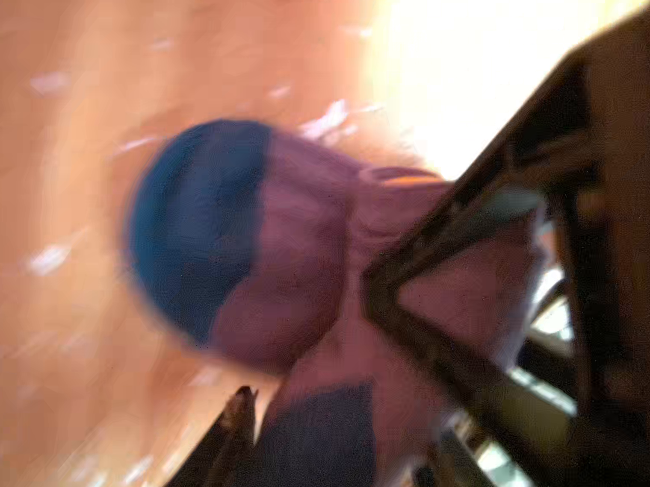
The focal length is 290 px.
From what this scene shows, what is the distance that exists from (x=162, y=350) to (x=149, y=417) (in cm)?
2.5

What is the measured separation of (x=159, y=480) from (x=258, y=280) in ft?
0.272

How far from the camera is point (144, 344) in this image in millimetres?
103

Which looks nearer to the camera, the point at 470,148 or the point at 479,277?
the point at 479,277

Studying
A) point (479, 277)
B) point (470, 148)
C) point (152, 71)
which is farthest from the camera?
point (470, 148)

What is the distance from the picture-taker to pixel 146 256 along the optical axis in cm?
9.7

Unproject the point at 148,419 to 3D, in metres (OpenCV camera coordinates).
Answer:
(-0.065, 0.061, 0.108)

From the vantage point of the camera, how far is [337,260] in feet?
0.344

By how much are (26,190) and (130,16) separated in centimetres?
5.9

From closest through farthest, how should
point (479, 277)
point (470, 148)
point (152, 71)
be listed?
point (479, 277)
point (152, 71)
point (470, 148)

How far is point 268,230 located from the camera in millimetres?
102

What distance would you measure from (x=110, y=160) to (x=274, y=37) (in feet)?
0.214

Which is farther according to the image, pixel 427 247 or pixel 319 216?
pixel 319 216

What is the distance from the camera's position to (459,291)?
0.071 metres

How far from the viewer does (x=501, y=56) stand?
11.6 centimetres

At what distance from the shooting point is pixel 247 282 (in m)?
0.105

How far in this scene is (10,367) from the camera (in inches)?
3.70

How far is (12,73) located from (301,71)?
0.084 metres

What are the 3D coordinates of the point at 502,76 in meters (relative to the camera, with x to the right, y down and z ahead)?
(0.073, -0.065, 0.118)

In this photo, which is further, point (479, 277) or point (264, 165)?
point (264, 165)

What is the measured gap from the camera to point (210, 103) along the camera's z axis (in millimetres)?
94

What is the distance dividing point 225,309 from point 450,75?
12.1 cm

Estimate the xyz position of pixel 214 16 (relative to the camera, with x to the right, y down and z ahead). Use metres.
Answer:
(-0.036, -0.068, 0.090)
